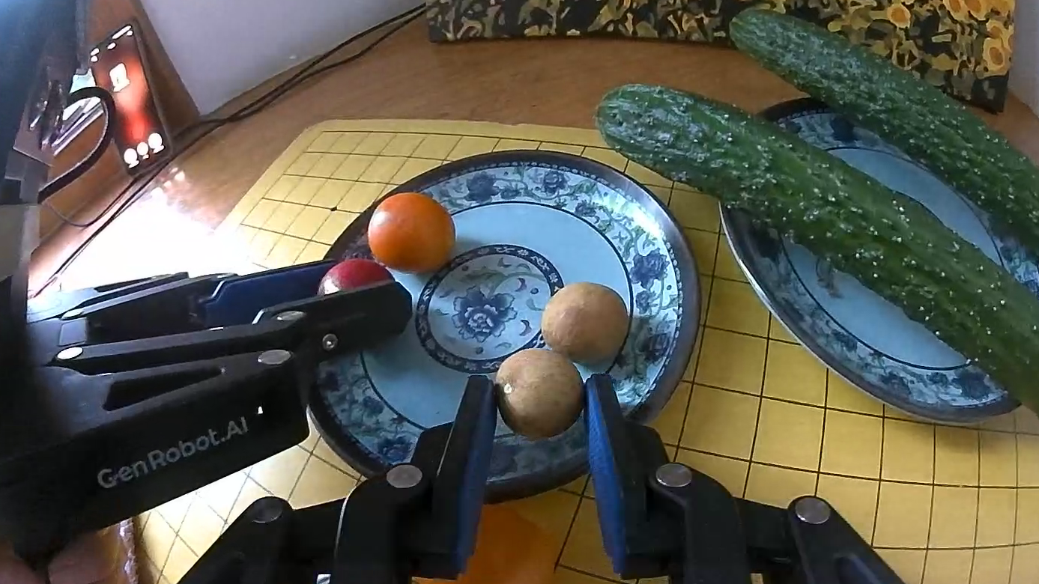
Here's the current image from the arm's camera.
**Question:** If the robot kept only the right half of the image, would the cucumber still be visible?
**Answer:** yes

**Question:** From the camera, which is not to the left of the other, the small brown fruit at x=539, y=393 or the cucumber?
**Answer:** the cucumber

